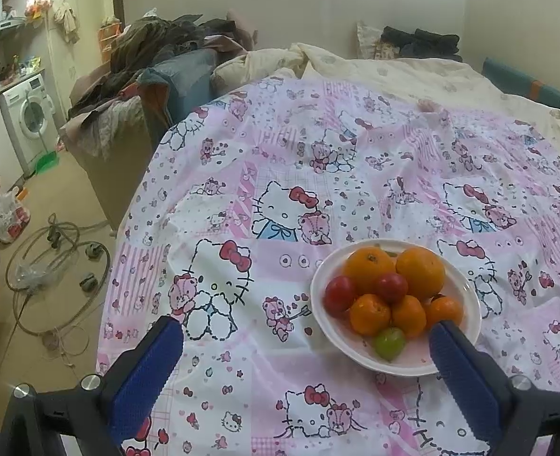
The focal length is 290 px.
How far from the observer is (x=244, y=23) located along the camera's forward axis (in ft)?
3.791

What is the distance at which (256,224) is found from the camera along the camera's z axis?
1.285ft

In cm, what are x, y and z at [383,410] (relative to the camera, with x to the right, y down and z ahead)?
(9.2, 16.8, 21.9)

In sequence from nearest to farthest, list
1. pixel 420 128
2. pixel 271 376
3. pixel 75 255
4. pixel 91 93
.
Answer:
pixel 271 376 → pixel 420 128 → pixel 91 93 → pixel 75 255

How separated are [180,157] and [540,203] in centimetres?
69.7

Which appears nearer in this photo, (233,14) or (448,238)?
(448,238)

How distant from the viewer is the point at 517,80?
3.051 feet

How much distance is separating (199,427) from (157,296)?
16.4cm

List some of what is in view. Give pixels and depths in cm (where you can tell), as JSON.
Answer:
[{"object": "green grape", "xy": [390, 343], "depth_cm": 25.0}, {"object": "white plate", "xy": [472, 312], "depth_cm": 26.8}, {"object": "coiled hose", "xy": [53, 274]}, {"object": "pink cartoon-print tablecloth", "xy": [256, 217], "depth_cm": 40.5}, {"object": "cream quilt", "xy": [422, 70], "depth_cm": 110.3}, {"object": "washing machine", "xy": [31, 117]}]

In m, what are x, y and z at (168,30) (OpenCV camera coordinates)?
(-0.363, -0.616, 0.713)

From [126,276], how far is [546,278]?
601 millimetres

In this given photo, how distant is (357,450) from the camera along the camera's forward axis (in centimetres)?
18.8

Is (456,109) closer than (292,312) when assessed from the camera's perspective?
No

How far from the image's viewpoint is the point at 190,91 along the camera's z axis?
1.728 ft

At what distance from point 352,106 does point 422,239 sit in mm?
477

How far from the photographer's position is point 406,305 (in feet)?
0.870

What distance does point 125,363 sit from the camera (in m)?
0.075

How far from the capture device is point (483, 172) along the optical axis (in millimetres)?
488
